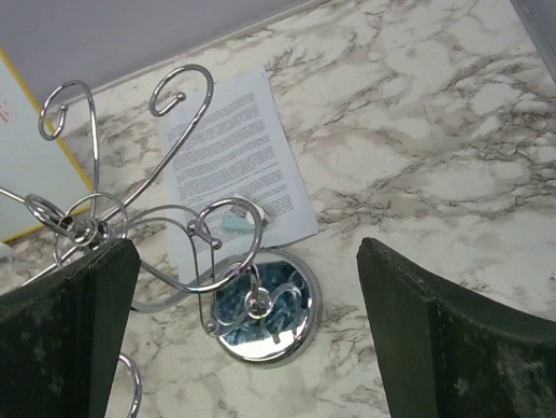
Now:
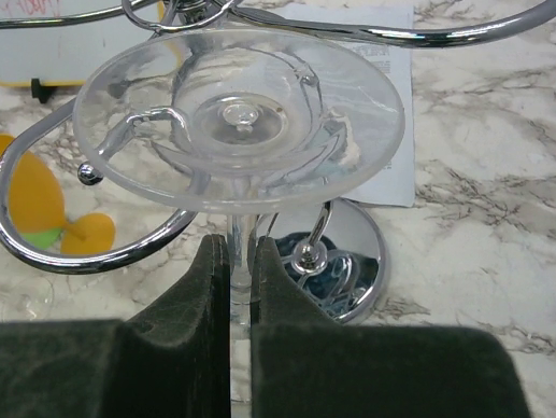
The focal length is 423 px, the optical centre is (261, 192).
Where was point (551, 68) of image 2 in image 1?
[377, 82]
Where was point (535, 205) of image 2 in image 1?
[400, 196]
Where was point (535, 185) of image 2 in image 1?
[395, 181]
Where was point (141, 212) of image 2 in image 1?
hidden
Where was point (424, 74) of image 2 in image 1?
[291, 120]
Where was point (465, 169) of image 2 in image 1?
[345, 187]
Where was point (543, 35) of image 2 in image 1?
[363, 56]
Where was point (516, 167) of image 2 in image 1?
[379, 171]
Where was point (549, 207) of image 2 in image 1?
[409, 194]
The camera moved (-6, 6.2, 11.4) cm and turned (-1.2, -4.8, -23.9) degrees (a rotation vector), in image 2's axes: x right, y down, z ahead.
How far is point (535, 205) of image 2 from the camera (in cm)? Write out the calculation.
In image 1: (400, 196)
Lens distortion: small
Corrected for the turn = (400, 196) rotated by (1.2, 4.8, 23.9) degrees = (427, 252)
Disparity in x = 427 − 535 = -108 px
Pixels from centre = 427 − 261 = 166 px
Depth = (focal length × move right − pixels from centre × move ahead) / disparity = (423 × (-6) − 166 × 11.4) / (-108) = (-2538 − 1892.4) / (-108) = -4430.4 / (-108) = 41.0 cm
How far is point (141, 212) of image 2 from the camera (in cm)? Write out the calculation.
In image 1: hidden, so can't triangulate
Depth by eye ≈ 51.9 cm
